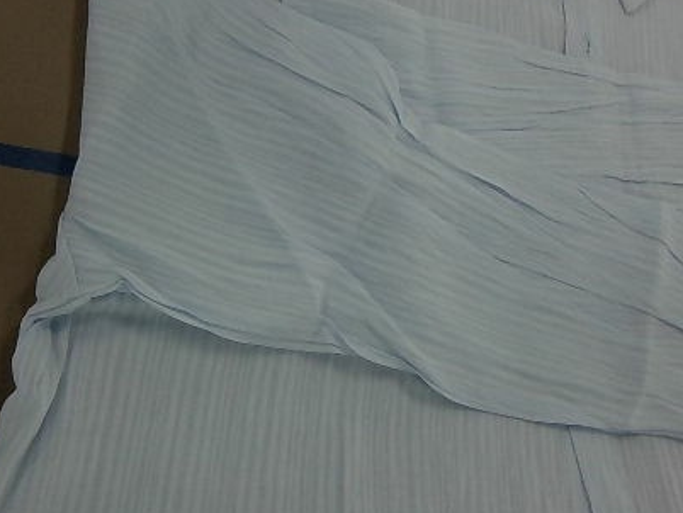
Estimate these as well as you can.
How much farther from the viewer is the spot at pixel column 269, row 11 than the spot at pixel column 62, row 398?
2.7in
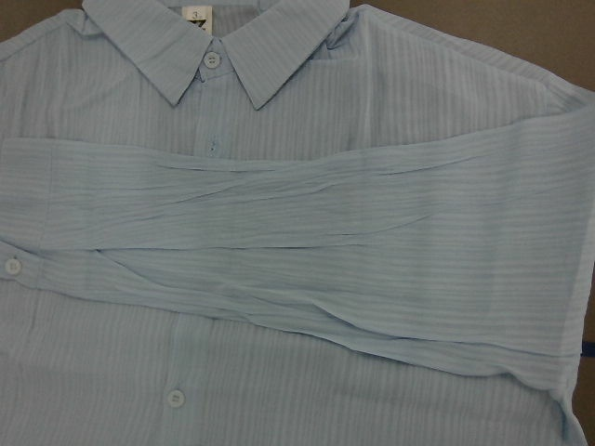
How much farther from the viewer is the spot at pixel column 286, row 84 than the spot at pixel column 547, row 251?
1.7in
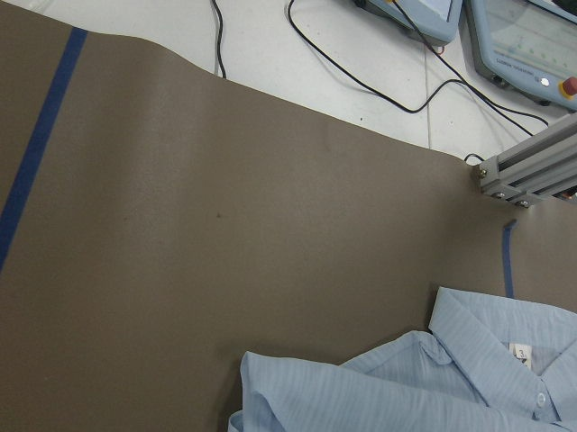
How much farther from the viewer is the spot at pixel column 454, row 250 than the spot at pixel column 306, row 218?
2.0in
